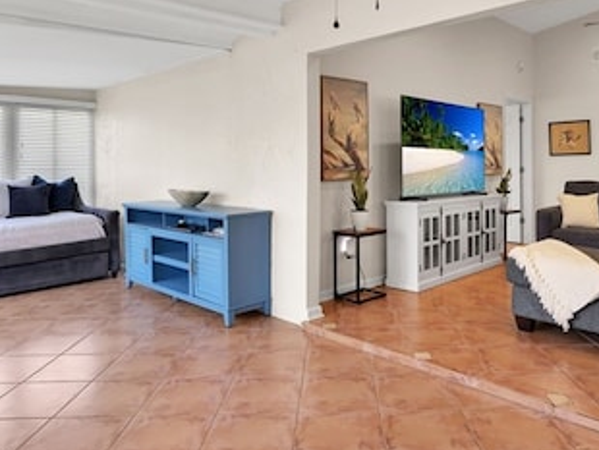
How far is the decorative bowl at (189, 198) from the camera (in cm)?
468.2
